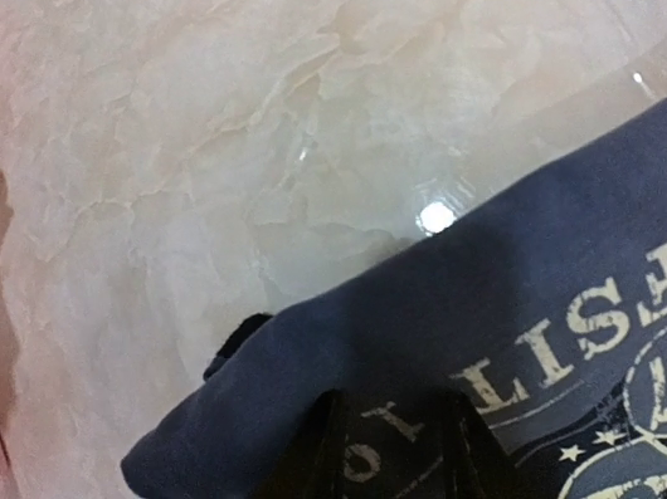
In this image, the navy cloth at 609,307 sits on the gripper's right.
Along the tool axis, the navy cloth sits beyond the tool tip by 10 millimetres.
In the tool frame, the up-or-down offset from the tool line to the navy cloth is 22 millimetres up.
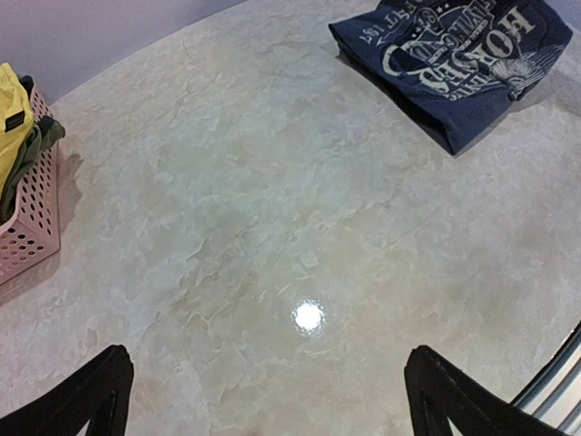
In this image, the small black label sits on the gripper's left.
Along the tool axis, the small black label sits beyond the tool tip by 207 millimetres.
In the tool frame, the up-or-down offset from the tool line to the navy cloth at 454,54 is 108 millimetres up.
